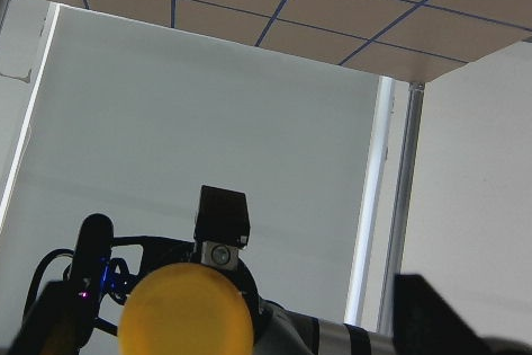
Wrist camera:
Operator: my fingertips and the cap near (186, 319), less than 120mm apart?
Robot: No
